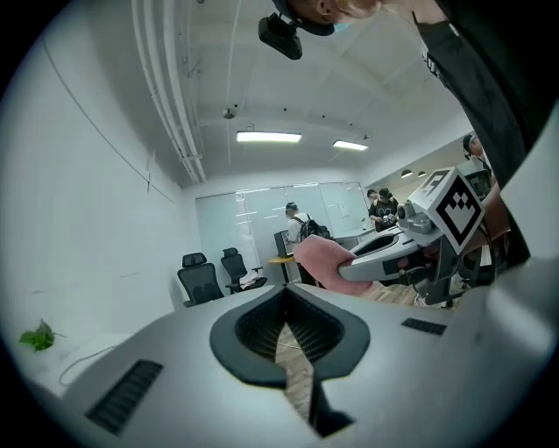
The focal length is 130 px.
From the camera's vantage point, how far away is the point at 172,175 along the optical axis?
2.080 metres

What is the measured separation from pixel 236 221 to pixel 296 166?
233.9 centimetres

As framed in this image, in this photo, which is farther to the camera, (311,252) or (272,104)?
(272,104)

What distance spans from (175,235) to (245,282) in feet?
4.884

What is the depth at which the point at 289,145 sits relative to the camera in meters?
3.522

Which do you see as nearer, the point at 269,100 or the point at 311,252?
the point at 311,252

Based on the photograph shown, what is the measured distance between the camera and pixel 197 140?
227.8 centimetres

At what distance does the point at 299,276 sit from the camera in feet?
10.396

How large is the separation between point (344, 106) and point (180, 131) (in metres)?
3.654

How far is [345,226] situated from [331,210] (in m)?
0.705

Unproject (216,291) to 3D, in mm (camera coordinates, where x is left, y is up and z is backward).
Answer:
(901, -972, -1692)

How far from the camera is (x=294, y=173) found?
3.617 m

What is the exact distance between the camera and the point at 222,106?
1996 millimetres

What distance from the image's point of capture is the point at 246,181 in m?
3.140

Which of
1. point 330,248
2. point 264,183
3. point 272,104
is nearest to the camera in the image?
point 330,248

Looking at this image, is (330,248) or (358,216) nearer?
(330,248)

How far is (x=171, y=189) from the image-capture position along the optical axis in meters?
2.006

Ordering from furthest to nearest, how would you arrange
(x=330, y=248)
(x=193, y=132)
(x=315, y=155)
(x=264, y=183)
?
(x=315, y=155), (x=264, y=183), (x=193, y=132), (x=330, y=248)

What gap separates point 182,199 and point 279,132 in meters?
2.439

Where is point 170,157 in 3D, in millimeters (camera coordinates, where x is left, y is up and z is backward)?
(2123, 1281, -1984)

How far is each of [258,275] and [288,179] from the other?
2.560m

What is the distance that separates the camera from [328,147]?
3.867 metres

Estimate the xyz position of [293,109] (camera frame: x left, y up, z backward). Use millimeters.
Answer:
(-321, 2642, -2453)
